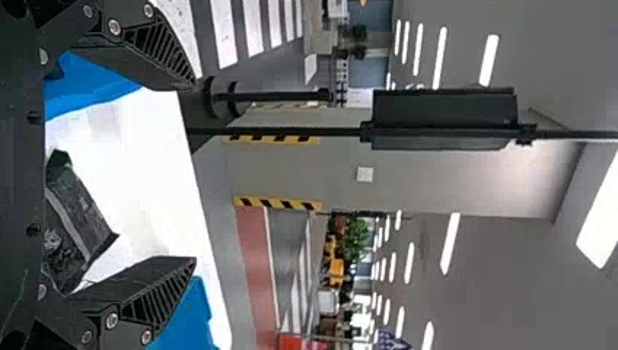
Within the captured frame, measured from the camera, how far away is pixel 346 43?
40.191 ft

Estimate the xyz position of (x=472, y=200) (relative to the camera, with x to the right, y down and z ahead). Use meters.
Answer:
(1.328, 0.217, 2.550)

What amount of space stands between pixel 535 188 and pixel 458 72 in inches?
126.66

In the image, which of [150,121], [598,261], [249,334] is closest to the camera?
[150,121]

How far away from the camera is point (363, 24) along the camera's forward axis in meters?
11.807

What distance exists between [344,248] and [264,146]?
9.448 meters

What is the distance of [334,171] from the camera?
259.3 centimetres

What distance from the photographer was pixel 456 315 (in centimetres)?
466.5

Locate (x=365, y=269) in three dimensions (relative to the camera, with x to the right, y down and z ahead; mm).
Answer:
(2065, 3532, 11678)

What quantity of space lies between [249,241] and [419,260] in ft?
15.565

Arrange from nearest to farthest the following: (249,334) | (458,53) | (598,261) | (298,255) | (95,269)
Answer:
(95,269) < (598,261) < (249,334) < (458,53) < (298,255)

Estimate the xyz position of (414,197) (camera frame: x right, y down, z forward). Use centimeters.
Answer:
(87.1, 19.7, 260.9)

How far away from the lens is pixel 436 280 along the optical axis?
225.52 inches

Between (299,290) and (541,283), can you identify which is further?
(299,290)

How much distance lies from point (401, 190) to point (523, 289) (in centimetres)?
166.6

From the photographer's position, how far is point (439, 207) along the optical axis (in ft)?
8.594

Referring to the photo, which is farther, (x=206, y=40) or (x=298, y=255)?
(x=298, y=255)

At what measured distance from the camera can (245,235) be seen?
10.958ft

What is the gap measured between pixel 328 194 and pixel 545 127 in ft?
5.996

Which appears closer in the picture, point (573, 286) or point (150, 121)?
point (150, 121)

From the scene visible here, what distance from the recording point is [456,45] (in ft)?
16.969

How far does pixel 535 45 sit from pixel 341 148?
215.4 centimetres

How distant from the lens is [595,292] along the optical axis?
215.6 cm
